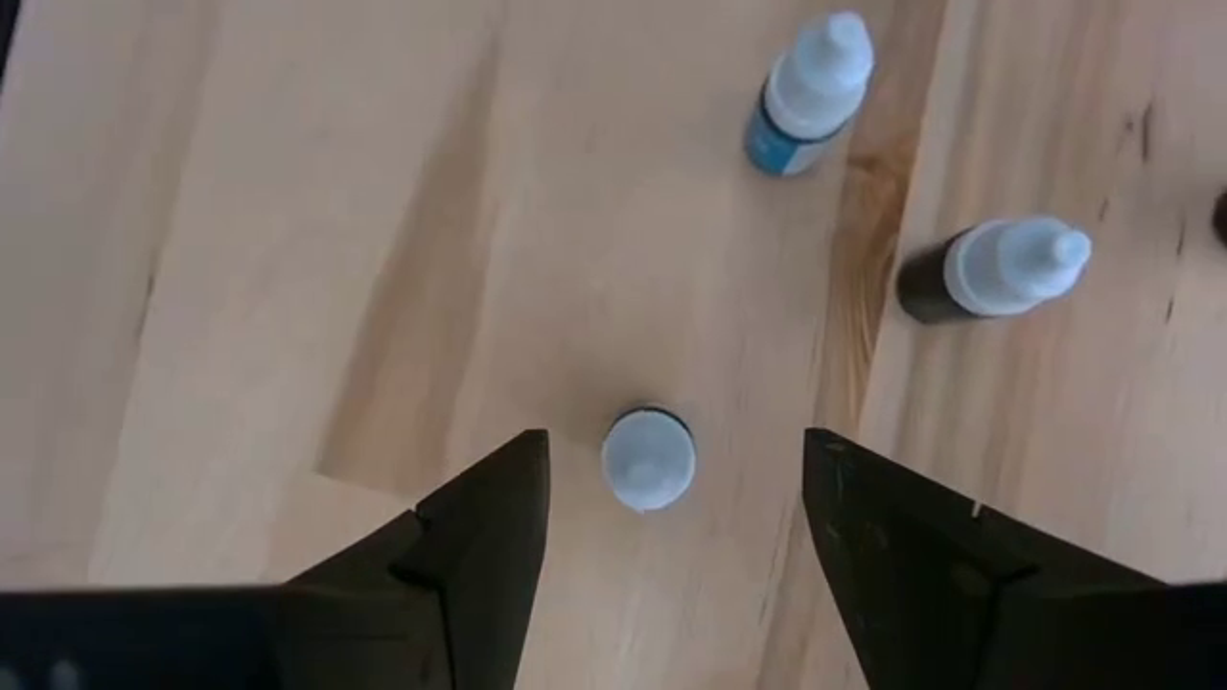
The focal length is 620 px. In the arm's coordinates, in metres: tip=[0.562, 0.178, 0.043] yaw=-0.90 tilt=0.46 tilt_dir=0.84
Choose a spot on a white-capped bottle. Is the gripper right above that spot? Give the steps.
White-capped bottle: pixel (650, 460)
Where the gripper would land: (683, 448)
Gap right in the picture ≈ -0.005 m
Gap up in the picture ≈ -0.002 m
Picture right, in the arm's axes = (cos(yaw), sin(yaw)) = (cos(-0.90), sin(-0.90)) = (0.622, -0.783)
Picture up, in the arm's axes = (-sin(yaw), cos(yaw)) = (0.783, 0.622)
Move = gap right × picture right + gap up × picture up = -0.005 × (0.622, -0.783) + (-0.002) × (0.783, 0.622) = (-0.005, 0.003) m
Goal = tip + move = (0.562, 0.178) + (-0.005, 0.003) = (0.557, 0.181) m
Distance to move = √((-0.005)² + 0.003²) = 0.006 m
Lined up (within 0.02 m)? 0.006 < 0.02, so yes
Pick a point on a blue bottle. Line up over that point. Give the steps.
Blue bottle: pixel (806, 96)
Where the gripper would land: (683, 448)
Gap right in the picture ≈ 0.023 m
Gap up in the picture ≈ 0.062 m
Picture right, in the arm's axes = (cos(yaw), sin(yaw)) = (cos(-0.90), sin(-0.90)) = (0.622, -0.783)
Picture up, in the arm's axes = (-sin(yaw), cos(yaw)) = (0.783, 0.622)
Move = gap right × picture right + gap up × picture up = 0.023 × (0.622, -0.783) + 0.062 × (0.783, 0.622) = (0.063, 0.021) m
Goal = tip + move = (0.562, 0.178) + (0.063, 0.021) = (0.625, 0.199) m
Distance to move = √(0.063² + 0.021²) = 0.066 m
Lined up before moving (within 0.02 m)? 0.066 ≥ 0.02, so no
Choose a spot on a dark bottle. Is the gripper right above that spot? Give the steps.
Dark bottle: pixel (988, 271)
Where the gripper would land: (683, 448)
Gap right in the picture ≈ 0.054 m
Gap up in the picture ≈ 0.031 m
Picture right, in the arm's axes = (cos(yaw), sin(yaw)) = (cos(-0.90), sin(-0.90)) = (0.622, -0.783)
Picture up, in the arm's axes = (-sin(yaw), cos(yaw)) = (0.783, 0.622)
Move = gap right × picture right + gap up × picture up = 0.054 × (0.622, -0.783) + 0.031 × (0.783, 0.622) = (0.058, -0.023) m
Goal = tip + move = (0.562, 0.178) + (0.058, -0.023) = (0.620, 0.155) m
Distance to move = √(0.058² + (-0.023)²) = 0.062 m
Lined up (within 0.02 m)? 0.062 ≥ 0.02, so no
